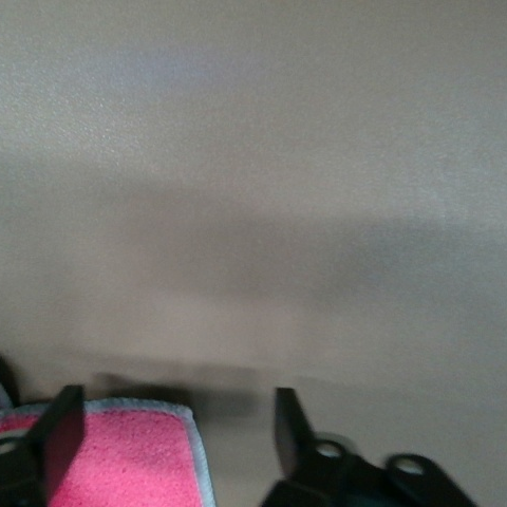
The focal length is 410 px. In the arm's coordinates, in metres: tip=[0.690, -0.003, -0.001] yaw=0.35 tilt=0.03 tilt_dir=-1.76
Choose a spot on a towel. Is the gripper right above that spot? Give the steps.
Towel: pixel (123, 459)
Where the gripper would land: (182, 403)
Error right in the picture ≈ -0.025 m
Error up in the picture ≈ -0.025 m
Picture right, in the arm's axes = (cos(yaw), sin(yaw)) = (cos(0.35), sin(0.35)) = (0.939, 0.343)
Picture up, in the arm's axes = (-sin(yaw), cos(yaw)) = (-0.343, 0.939)
Move = error right · picture right + error up · picture up = -0.025 · (0.939, 0.343) + (-0.025) · (-0.343, 0.939) = (-0.015, -0.032) m
Goal = tip + move = (0.690, -0.003) + (-0.015, -0.032) = (0.675, -0.035) m
Distance to move = √((-0.015)² + (-0.032)²) = 0.035 m
Lined up (within 0.02 m)? 0.035 ≥ 0.02, so no
